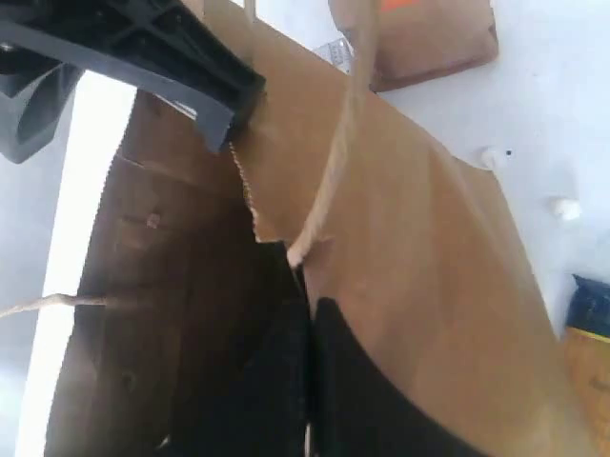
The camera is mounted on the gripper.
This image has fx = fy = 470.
how far pixel (108, 100) from pixel (16, 282)
I need it in m. Number only.
0.274

Does the gap between the lens and pixel (29, 268) exceed 1 meter? Answer yes or no.
No

Which object has the greater depth, pixel (599, 69) or pixel (16, 282)?
pixel (16, 282)

From where this photo was taken, how far away is pixel (549, 29) in m? Number only.
0.419

Relative to the camera, is pixel (374, 404) farther off than pixel (514, 216)? Answer yes or no.
No

How far do you reckon pixel (599, 69) is from pixel (549, 29) in m? Number only.
0.058

